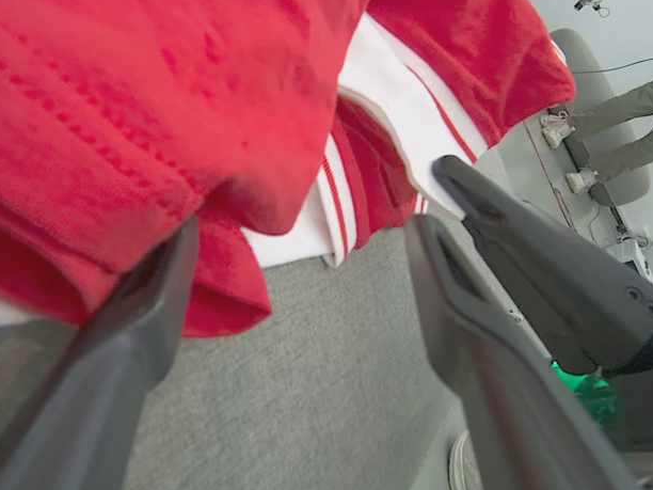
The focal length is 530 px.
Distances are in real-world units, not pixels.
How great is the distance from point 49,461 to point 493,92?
0.225 metres

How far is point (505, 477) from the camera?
0.068 m

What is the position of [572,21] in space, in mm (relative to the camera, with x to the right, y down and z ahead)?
(1373, -1247, 2902)

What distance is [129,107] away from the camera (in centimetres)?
6.8

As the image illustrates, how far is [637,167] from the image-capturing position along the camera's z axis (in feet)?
7.953

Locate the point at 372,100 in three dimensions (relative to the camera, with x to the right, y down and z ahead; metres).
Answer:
(0.015, -0.047, 0.167)

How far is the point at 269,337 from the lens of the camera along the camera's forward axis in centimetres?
13.7

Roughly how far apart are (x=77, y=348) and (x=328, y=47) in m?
0.084

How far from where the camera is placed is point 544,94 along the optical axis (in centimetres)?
23.6

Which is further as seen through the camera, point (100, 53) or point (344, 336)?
point (344, 336)

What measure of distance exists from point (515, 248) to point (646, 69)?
10.811ft

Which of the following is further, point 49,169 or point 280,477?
point 280,477

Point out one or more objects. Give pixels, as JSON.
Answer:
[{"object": "hem", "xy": [231, 305]}]

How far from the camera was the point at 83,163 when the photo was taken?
0.063m

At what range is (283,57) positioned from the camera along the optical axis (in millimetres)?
103

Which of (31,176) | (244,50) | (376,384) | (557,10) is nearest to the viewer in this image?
(31,176)

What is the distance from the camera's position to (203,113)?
0.083m

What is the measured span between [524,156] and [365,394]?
7.161ft
